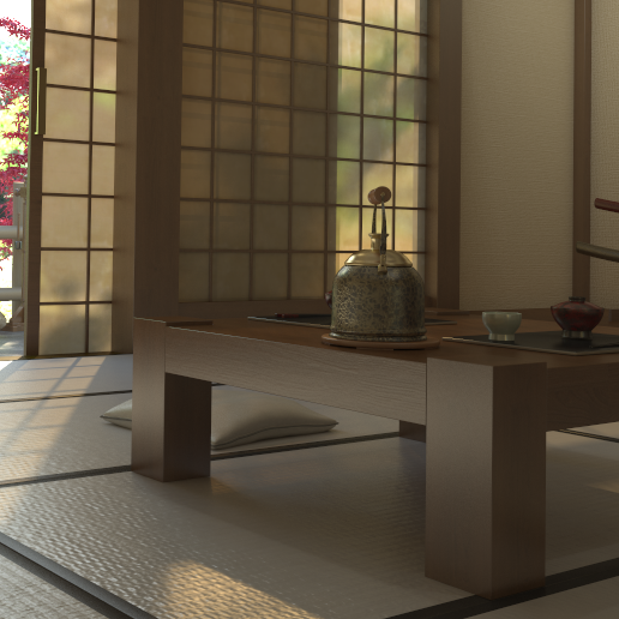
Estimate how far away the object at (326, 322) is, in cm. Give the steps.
Endpoints: (257, 321), (455, 321)
Real size ≈ 47.4 cm
Apparent size = 455 − 257 = 198 px
Focal length ≈ 1060 px
Depth = focal length × real size ÷ apparent size = 1060 × 47.4 ÷ 198 = 253.8 cm
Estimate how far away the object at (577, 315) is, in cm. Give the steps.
Endpoints: (550, 311), (604, 311)
Real size ≈ 10.7 cm
Apparent size = 604 − 550 = 54 px
Depth = focal length × real size ÷ apparent size = 1060 × 10.7 ÷ 54 = 210.0 cm
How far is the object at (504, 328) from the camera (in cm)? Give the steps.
Endpoints: (482, 319), (521, 319)
Real size ≈ 7.7 cm
Apparent size = 521 − 482 = 39 px
Depth = focal length × real size ÷ apparent size = 1060 × 7.7 ÷ 39 = 209.3 cm
